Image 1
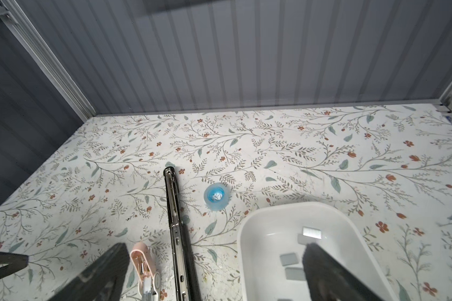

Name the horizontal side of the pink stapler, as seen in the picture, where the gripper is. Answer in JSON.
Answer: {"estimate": "right"}
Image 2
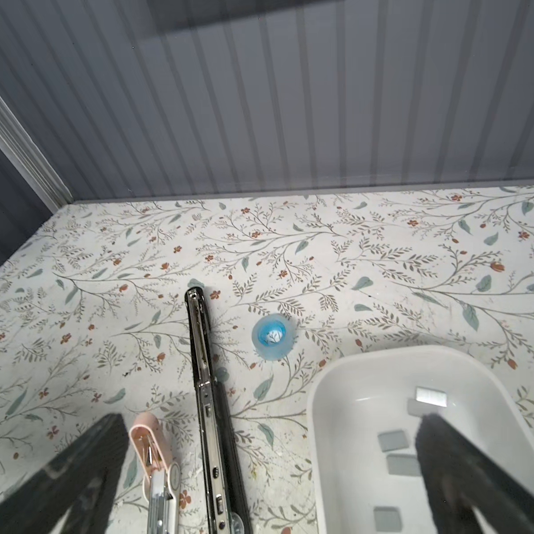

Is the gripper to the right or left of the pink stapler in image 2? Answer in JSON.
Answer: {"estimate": "right"}
